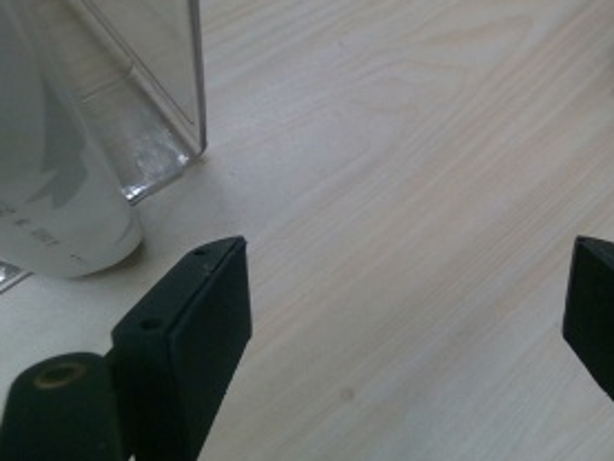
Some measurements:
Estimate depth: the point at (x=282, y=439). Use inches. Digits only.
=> 7.7
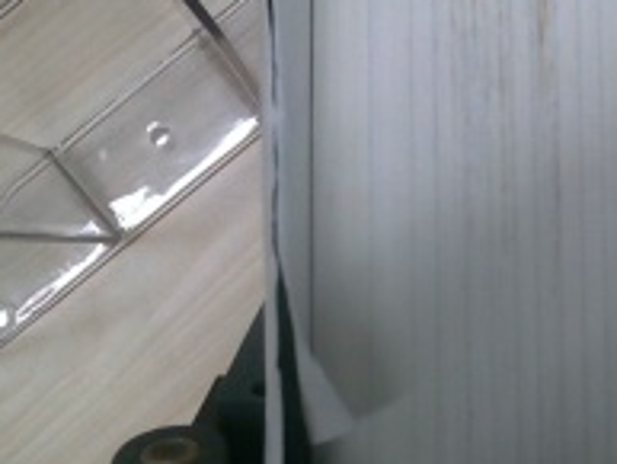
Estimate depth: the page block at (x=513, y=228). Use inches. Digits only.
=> 2.7
